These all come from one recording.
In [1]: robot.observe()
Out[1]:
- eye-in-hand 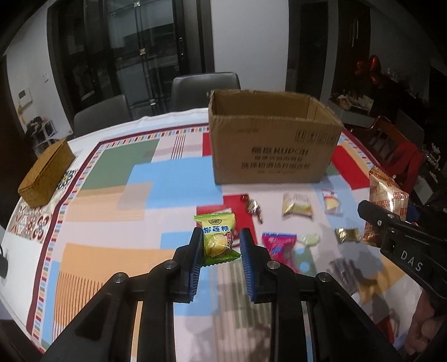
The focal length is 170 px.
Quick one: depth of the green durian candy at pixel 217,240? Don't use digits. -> eleven centimetres
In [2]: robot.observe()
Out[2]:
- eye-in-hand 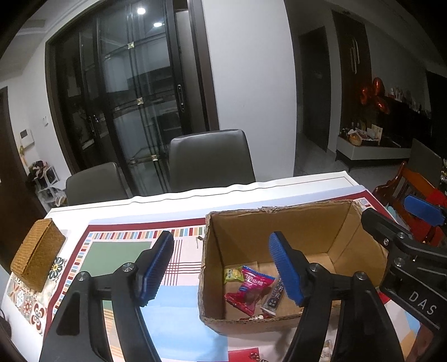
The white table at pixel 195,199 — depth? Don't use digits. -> fifty-three centimetres
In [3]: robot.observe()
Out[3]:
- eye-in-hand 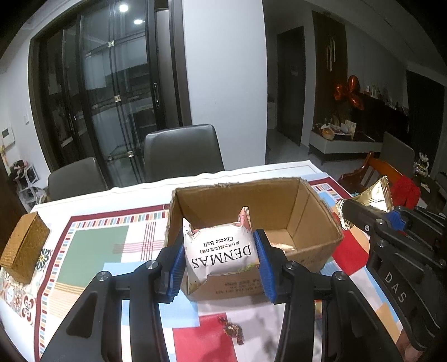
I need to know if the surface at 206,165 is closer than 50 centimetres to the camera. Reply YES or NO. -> NO
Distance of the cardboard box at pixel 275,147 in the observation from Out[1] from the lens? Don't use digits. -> twenty-seven centimetres
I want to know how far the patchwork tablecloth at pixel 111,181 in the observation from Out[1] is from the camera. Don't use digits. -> thirty-eight centimetres
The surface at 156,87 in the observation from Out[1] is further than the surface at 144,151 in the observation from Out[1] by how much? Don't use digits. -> eighty centimetres
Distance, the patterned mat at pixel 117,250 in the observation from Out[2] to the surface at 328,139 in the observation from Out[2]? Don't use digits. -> two hundred ninety centimetres
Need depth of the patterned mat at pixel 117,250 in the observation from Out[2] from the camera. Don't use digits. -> thirty-eight centimetres
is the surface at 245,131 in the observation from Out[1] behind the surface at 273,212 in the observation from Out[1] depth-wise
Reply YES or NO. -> NO
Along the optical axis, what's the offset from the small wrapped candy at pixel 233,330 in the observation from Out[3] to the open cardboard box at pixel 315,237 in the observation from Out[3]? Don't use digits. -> five centimetres
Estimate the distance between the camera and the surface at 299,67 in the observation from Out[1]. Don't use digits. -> two hundred fifty-three centimetres
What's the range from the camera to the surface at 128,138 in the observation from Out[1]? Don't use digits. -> fifty-three centimetres
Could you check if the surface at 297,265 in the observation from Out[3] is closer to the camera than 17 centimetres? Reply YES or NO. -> YES
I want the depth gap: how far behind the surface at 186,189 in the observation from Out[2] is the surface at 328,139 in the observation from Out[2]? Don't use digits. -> one hundred forty-five centimetres
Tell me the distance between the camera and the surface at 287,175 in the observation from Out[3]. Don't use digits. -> fifty-nine centimetres
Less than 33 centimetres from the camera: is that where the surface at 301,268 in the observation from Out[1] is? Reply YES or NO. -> YES
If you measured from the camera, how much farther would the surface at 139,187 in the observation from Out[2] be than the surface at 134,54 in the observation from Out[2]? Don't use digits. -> seventy centimetres
